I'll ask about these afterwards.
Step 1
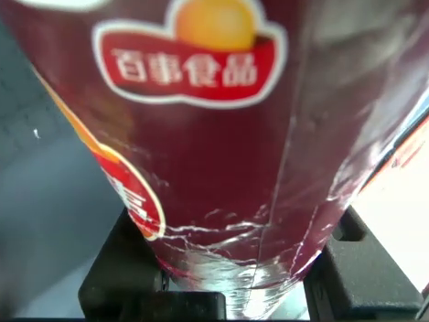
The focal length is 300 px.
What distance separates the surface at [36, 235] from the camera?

Around 29.0 centimeters.

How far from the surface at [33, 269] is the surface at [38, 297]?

I'd say 2.7 centimeters.

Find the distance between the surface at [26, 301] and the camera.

The depth is 25.6 centimeters.

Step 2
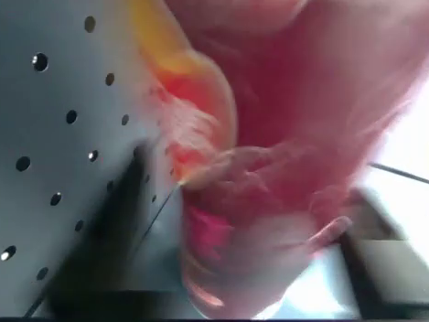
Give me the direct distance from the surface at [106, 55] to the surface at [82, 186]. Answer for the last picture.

roughly 6.1 centimeters

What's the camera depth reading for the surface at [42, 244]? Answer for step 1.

28.6 centimeters or so.

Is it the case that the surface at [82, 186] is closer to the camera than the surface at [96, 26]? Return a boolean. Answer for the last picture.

False

